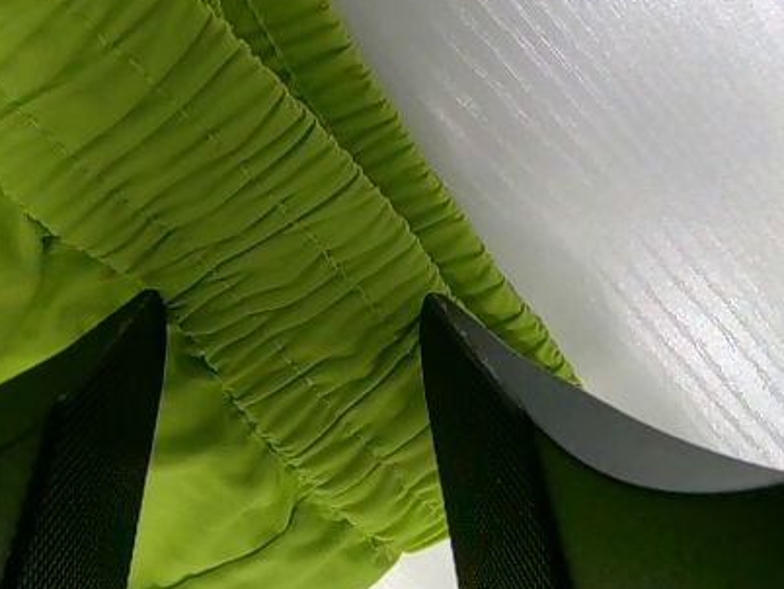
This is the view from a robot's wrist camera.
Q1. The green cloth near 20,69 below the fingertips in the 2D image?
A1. No.

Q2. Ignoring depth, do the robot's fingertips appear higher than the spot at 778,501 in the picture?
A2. Yes.

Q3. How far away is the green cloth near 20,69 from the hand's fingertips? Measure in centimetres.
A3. The gap is 6.6 cm.

